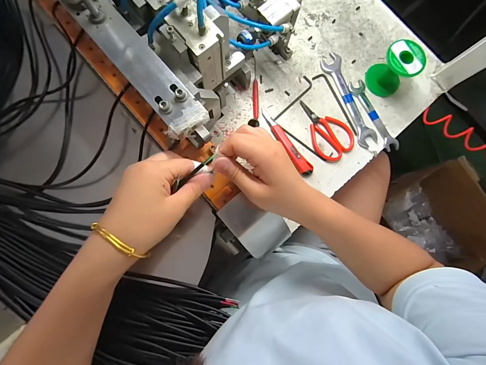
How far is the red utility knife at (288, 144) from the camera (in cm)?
45.7
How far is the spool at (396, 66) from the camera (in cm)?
45.5
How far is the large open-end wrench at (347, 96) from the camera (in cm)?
47.9
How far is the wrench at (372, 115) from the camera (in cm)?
47.6
